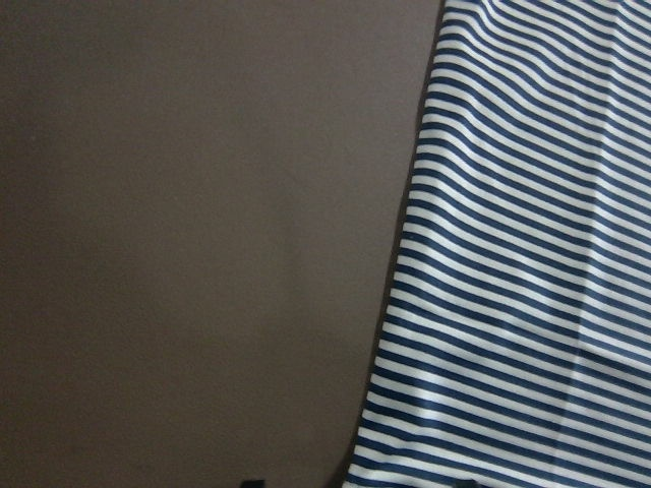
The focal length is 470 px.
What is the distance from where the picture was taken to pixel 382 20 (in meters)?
0.186

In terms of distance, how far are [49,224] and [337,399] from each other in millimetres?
112

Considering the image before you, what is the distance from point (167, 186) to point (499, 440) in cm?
15.3

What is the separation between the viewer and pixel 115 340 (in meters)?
0.153

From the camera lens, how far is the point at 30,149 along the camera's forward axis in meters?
0.153

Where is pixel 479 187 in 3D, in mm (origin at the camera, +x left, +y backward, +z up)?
(-61, -188, 24)

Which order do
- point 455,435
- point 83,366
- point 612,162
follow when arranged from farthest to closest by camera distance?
1. point 612,162
2. point 455,435
3. point 83,366

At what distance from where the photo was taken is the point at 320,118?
176 millimetres

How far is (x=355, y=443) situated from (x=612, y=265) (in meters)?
0.130

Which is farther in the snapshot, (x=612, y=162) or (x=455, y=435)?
(x=612, y=162)

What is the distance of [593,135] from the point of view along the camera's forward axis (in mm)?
203

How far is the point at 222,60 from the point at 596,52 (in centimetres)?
16.2

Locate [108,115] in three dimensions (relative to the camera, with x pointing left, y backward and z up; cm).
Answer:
(7.3, -15.9, 4.4)

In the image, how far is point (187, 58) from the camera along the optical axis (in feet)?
0.548

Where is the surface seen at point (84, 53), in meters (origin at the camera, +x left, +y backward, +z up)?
(0.082, -0.160, 0.066)

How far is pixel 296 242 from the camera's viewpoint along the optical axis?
169 mm

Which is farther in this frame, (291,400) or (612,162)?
(612,162)

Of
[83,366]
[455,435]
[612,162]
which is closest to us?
[83,366]

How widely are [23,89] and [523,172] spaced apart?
0.185m

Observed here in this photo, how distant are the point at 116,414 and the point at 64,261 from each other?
5.2cm

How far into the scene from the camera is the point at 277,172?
170 mm

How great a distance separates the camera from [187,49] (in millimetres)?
167
